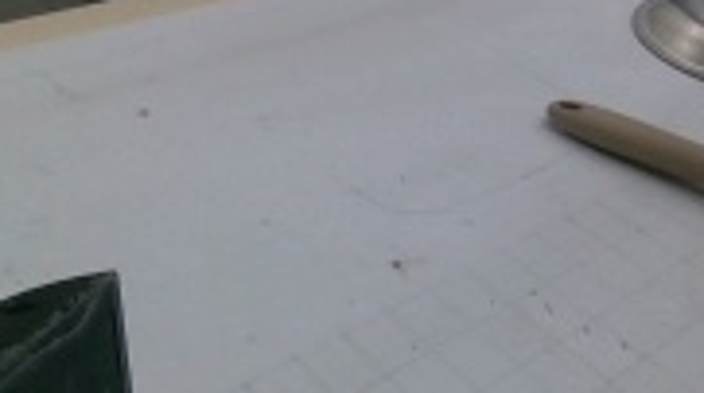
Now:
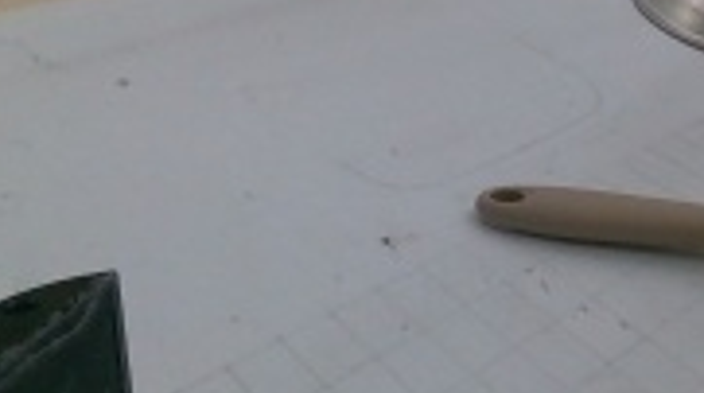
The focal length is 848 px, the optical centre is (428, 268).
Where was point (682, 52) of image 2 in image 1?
[683, 82]
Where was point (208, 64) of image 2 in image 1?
[224, 94]
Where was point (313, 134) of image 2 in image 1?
[325, 161]
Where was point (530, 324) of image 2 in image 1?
[535, 344]
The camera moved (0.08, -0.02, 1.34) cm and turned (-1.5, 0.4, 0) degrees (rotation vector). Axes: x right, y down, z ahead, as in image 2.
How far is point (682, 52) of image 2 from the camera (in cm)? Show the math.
Same point in image 1: (683, 82)
Lens distortion: small
With the camera's turn undone = (683, 82) rotated by (1.5, -0.4, 0) degrees = (678, 59)
Shift in y = 59 − 52 = 7 px, too small to triangulate
Depth ≈ 45.9 cm
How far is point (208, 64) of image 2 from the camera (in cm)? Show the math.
Same point in image 1: (224, 94)
Lens distortion: small
With the camera's turn undone = (224, 94) rotated by (1.5, -0.4, 0) degrees = (217, 70)
Shift in x = 217 − 208 = 9 px, too small to triangulate
Depth ≈ 39.8 cm
